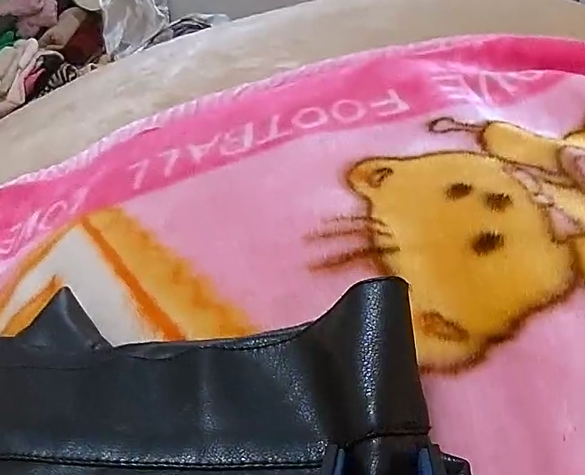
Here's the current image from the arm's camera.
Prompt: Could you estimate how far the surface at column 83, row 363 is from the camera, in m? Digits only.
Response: 0.179

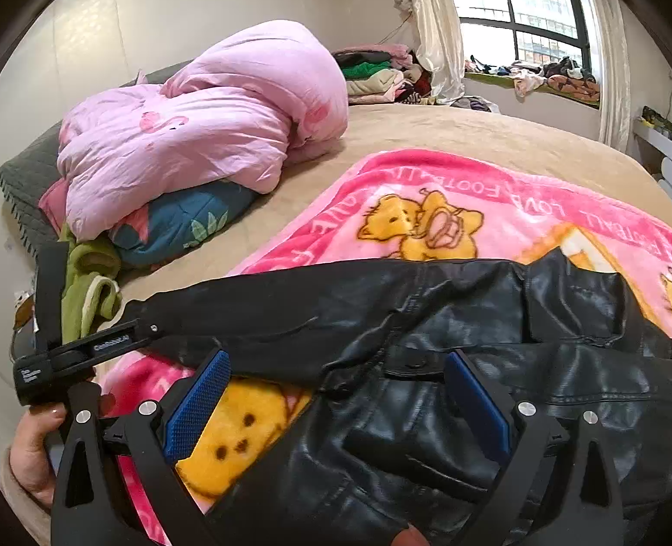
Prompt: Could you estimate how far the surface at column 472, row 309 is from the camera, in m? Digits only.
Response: 0.240

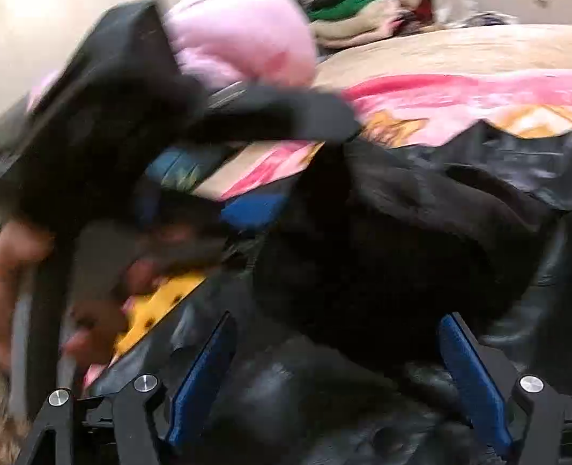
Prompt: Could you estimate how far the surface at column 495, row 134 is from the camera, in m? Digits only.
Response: 0.350

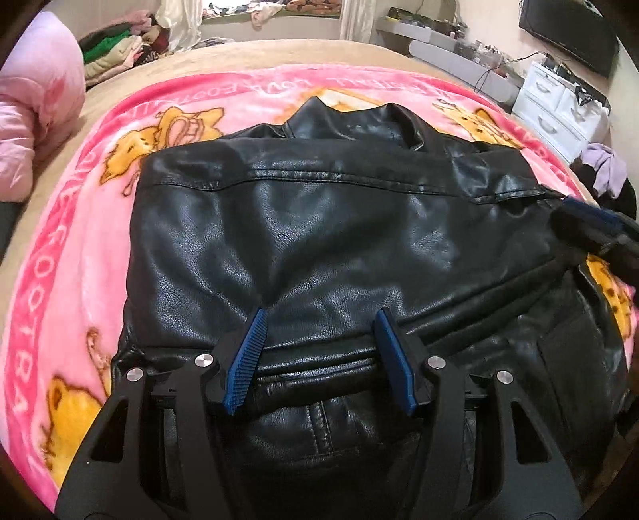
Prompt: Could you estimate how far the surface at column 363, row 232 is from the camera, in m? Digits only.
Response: 0.142

